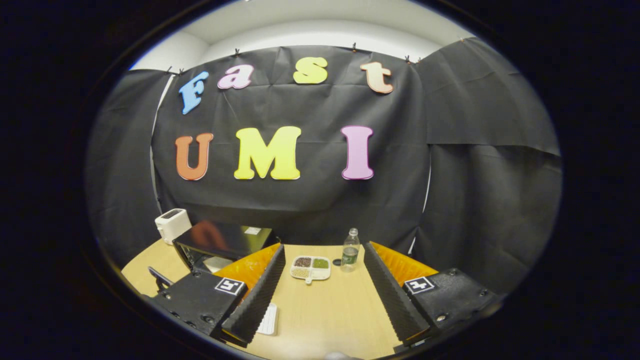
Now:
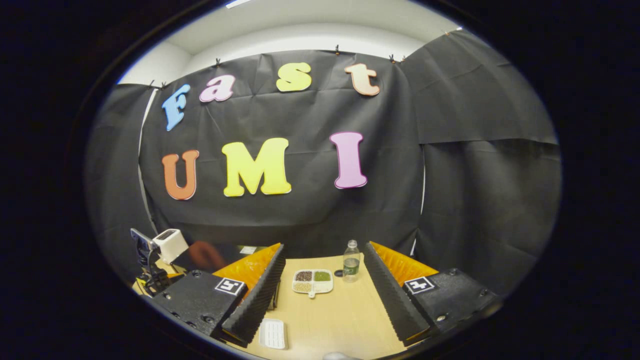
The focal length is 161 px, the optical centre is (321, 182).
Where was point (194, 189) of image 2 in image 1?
[205, 170]
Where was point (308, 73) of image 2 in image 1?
[324, 67]
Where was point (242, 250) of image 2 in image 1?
[246, 230]
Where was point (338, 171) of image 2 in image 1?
[346, 163]
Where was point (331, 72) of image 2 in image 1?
[347, 68]
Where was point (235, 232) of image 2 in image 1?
[240, 213]
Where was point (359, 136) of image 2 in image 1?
[369, 130]
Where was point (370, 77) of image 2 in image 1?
[384, 75]
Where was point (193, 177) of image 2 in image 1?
[205, 158]
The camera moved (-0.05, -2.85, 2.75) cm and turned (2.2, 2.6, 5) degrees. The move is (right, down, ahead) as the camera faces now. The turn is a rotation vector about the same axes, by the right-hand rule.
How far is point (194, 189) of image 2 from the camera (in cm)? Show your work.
In image 1: (205, 170)
Lens distortion: too large to triangulate
Estimated depth ≈ 63.6 cm
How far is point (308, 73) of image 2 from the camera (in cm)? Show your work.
In image 1: (324, 67)
Lens distortion: too large to triangulate
Estimated depth ≈ 69.0 cm
